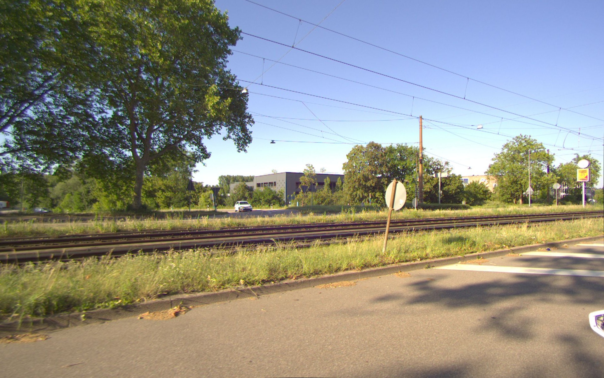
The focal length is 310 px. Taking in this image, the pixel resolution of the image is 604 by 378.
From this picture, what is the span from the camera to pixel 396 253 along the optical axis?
6271 mm

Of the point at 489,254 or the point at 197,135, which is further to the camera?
the point at 197,135

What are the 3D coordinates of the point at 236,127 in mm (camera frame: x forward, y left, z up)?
(31115, 6851, 6115)

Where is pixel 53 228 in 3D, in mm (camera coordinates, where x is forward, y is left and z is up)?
(10087, 8155, -1163)

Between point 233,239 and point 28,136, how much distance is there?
26.5 m

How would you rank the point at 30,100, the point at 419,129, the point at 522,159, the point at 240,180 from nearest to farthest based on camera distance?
1. the point at 30,100
2. the point at 419,129
3. the point at 522,159
4. the point at 240,180

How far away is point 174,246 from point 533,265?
26.9ft

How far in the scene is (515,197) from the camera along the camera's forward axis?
6321cm

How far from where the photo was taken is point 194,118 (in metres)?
24.0

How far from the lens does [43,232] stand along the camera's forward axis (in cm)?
974

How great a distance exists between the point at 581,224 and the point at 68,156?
34.2 metres

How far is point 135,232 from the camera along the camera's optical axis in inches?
421

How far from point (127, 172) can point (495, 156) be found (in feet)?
230

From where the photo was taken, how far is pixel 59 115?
76.6ft

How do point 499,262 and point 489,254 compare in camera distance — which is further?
point 489,254

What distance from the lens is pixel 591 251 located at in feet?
26.6

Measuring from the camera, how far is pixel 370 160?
56550 millimetres

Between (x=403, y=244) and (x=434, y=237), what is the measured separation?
1310 mm

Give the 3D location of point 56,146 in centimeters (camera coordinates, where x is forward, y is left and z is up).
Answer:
(2450, 1963, 339)

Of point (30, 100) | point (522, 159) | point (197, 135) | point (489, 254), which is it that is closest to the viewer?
point (489, 254)

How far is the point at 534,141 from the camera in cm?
6208

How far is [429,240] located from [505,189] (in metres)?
70.3
